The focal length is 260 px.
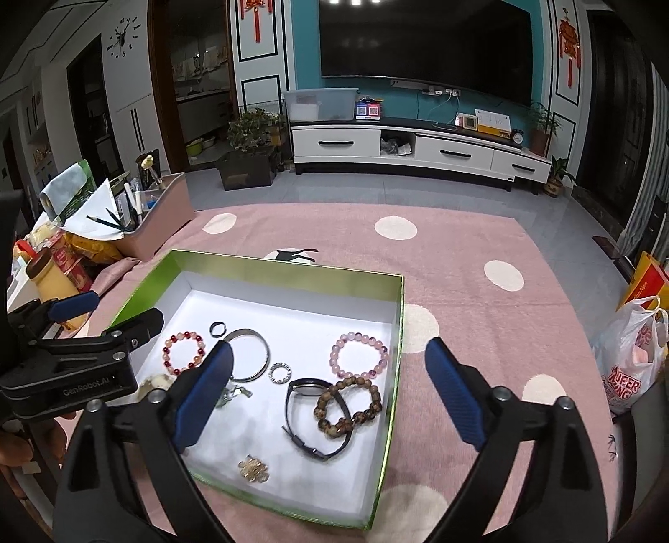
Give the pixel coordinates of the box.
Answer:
(397,318)

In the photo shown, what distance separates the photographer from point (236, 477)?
15.4cm

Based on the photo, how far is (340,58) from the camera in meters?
1.357

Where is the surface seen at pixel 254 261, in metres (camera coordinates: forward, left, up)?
(0.255, 0.078, 0.010)

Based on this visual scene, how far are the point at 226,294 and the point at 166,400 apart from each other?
0.260 metres

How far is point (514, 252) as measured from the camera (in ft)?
1.185

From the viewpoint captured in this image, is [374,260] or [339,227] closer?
[374,260]

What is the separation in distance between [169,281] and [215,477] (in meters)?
0.231

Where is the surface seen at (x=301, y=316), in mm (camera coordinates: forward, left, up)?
(286, 34, -51)

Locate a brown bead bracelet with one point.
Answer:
(348, 406)

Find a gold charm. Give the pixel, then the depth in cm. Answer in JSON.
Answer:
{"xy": [254, 468], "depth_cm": 15.3}

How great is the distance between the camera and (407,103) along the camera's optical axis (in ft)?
5.156

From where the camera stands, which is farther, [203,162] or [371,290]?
[203,162]

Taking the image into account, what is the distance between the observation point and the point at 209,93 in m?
2.544

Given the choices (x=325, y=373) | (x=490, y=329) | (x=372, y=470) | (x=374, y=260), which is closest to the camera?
(x=372, y=470)

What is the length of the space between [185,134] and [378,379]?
324.4 cm

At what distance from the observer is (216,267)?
0.906ft

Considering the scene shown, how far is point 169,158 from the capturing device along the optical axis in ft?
6.699

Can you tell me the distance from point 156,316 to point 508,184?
7.118 ft

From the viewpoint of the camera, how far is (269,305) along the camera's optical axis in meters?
0.297

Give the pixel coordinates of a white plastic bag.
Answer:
(631, 354)
